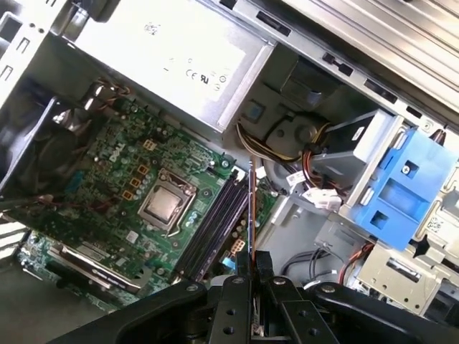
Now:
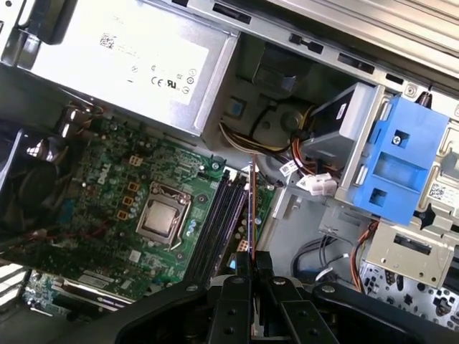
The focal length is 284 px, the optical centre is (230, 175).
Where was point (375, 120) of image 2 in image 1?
[389, 147]
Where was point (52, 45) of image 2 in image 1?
[99, 22]
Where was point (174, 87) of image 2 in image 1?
[206, 82]
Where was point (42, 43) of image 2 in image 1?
[90, 19]
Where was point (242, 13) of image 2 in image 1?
[282, 25]
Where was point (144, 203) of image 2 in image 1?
[150, 188]
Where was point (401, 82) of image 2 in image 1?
[419, 116]
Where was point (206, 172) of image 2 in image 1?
[215, 168]
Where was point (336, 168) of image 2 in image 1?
[339, 186]
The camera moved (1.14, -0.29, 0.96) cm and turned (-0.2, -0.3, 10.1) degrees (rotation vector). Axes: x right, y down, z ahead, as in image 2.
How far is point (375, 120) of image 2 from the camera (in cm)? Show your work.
In image 1: (389, 147)
Lens distortion: small
With the camera's turn undone = (389, 147) rotated by (0.2, 0.3, -10.1) degrees = (384, 118)
Shift in x = 384 − 375 = 9 px, too small to triangulate
Estimated depth ≈ 20.2 cm
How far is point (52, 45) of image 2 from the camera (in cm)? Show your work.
In image 1: (99, 22)
Lens distortion: small
With the camera's turn undone = (99, 22) rotated by (0.2, 0.3, -10.1) degrees = (76, 46)
Shift in x = 76 − 52 = 24 px
Pixels from centre = 76 − 230 = -154 px
Depth = (focal length × move right − pixels from centre × move ahead) ÷ shift = (284 × 1.14 − (-154) × 0.96) ÷ 24 = (323.76 − (-147.84)) ÷ 24 = 471.6 ÷ 24 = 19.7 cm
